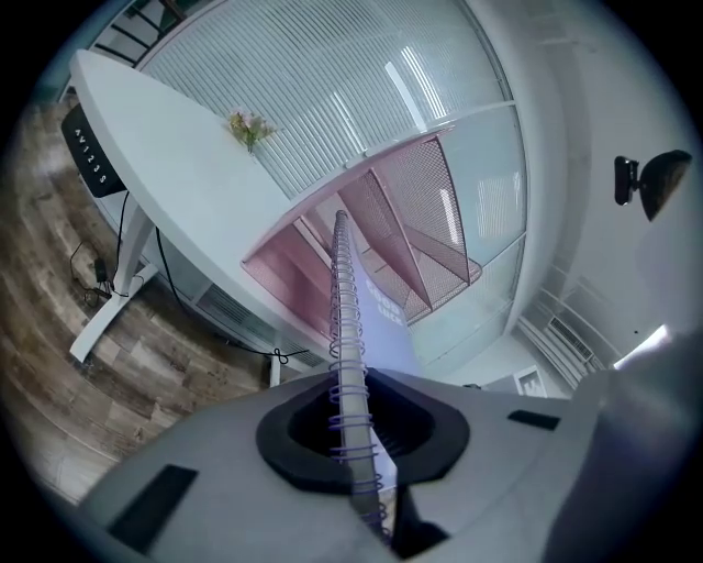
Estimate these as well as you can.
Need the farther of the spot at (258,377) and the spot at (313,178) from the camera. Looking at the spot at (258,377) and the spot at (313,178), the one further back is the spot at (258,377).
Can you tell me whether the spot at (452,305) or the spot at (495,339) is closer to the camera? Looking at the spot at (452,305) and the spot at (495,339), what sits nearer the lens is the spot at (452,305).
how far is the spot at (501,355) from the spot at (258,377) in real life The distance separating the spot at (258,377) and the spot at (501,355) is roughly 3.33 meters.
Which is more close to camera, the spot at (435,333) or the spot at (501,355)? For the spot at (435,333) versus the spot at (501,355), closer to the camera is the spot at (435,333).
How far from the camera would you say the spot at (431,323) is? The camera is separated from the spot at (431,323) by 1.35 meters.
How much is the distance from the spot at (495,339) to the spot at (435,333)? The spot at (435,333) lies at a distance from the spot at (495,339) of about 1.82 meters.
